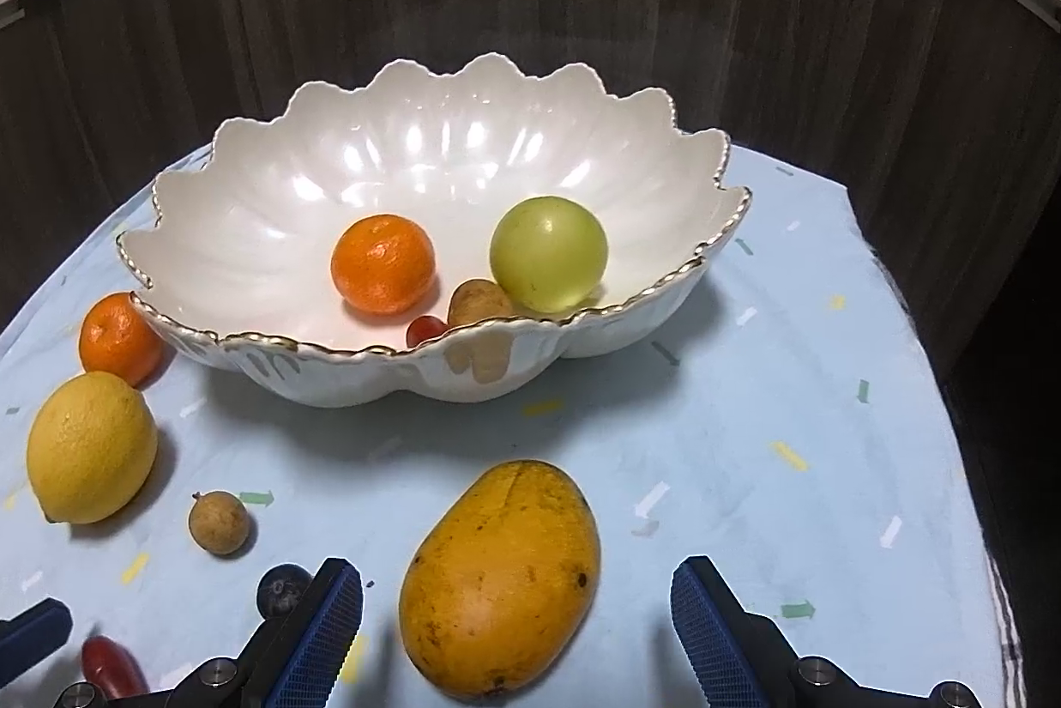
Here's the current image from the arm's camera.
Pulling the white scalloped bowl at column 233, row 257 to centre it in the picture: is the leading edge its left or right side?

Right.

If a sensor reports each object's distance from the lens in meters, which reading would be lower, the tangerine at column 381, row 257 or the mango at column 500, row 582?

The mango.

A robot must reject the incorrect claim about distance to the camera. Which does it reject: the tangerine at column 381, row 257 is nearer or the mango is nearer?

The tangerine is nearer.

